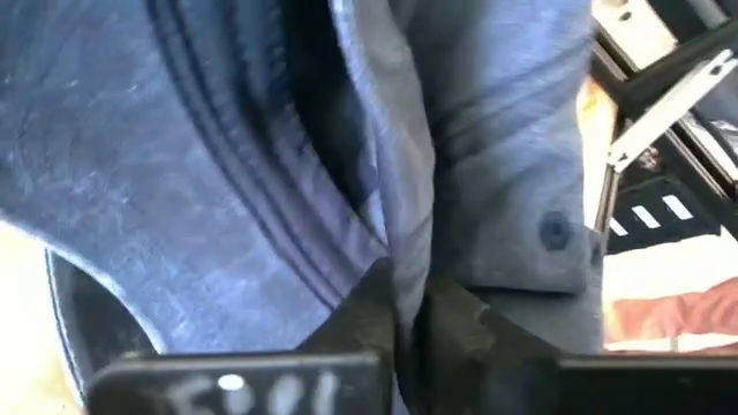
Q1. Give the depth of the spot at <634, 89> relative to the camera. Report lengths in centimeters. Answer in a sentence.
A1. The range from the camera to the spot at <634, 89> is 41 cm.

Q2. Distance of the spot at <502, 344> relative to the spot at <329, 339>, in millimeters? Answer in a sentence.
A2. Taking depth into account, the spot at <329, 339> and the spot at <502, 344> are 29 mm apart.

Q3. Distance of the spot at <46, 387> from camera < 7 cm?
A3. nope

